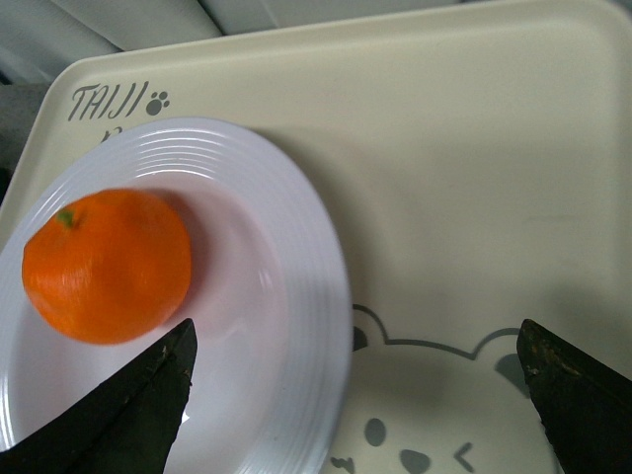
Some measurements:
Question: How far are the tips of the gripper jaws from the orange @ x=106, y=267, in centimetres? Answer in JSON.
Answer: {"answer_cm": 11.2}

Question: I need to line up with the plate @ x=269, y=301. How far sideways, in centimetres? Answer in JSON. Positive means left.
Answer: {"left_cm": 3.1}

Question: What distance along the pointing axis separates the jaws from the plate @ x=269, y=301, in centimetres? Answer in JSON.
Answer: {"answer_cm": 7.6}

